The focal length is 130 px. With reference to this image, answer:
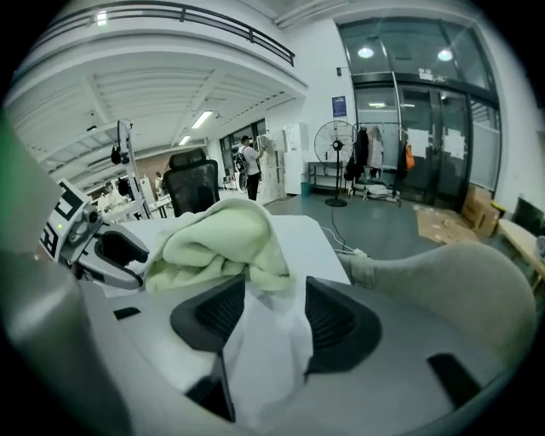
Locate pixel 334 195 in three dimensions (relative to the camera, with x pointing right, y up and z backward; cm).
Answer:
(133.6, 45.5, -267.0)

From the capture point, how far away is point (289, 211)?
2.24m

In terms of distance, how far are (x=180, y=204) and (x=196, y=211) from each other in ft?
0.51

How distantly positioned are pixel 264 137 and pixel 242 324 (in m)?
3.67

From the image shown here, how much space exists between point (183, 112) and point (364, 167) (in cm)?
454.2

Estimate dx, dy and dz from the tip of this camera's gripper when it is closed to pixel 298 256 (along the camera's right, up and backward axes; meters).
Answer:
(0.044, -0.009, -0.081)

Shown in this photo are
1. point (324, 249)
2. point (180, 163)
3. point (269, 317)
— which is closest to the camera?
point (269, 317)

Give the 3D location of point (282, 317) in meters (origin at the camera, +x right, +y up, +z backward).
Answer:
(0.009, -0.103, -0.111)

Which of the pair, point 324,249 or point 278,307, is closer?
point 278,307

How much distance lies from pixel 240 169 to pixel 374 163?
2.90 m

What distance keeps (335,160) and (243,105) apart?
9.954ft

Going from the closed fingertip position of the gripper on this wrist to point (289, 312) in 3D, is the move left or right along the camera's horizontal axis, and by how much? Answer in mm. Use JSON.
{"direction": "right", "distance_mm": 23}

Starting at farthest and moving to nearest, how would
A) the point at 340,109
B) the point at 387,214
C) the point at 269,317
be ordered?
the point at 340,109 > the point at 387,214 > the point at 269,317

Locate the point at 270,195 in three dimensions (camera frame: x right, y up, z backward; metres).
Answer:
(-0.101, 0.603, -3.725)

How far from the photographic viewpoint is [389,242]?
113.2cm

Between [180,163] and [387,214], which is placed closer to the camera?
[180,163]

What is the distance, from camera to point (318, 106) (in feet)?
7.43

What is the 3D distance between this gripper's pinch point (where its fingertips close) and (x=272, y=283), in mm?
37

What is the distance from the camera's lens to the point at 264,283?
13.4 centimetres

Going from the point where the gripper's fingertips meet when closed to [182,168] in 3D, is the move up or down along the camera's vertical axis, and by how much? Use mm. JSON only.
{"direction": "up", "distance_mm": 490}

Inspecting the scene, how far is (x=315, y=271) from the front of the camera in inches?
6.24

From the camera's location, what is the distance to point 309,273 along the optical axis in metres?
0.16

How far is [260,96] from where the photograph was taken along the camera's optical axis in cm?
263.0

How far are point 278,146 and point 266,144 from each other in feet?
1.21

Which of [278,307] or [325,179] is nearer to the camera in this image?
[278,307]

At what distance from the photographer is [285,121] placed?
2898 mm

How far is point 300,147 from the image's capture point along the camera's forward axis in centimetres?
265.8
